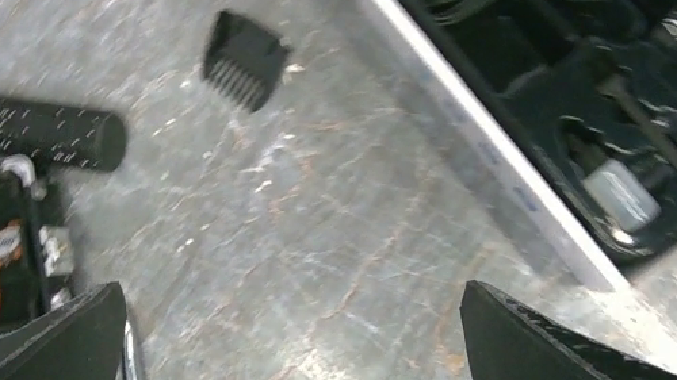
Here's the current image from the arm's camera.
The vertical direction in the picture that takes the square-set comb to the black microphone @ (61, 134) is down.
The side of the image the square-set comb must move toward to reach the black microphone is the left.
